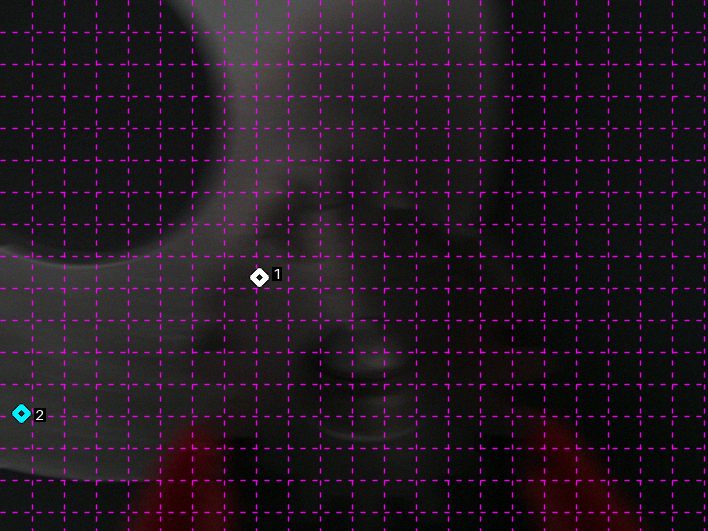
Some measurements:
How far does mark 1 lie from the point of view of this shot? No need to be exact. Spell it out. eight centimetres
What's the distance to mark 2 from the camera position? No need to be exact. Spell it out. thirteen centimetres
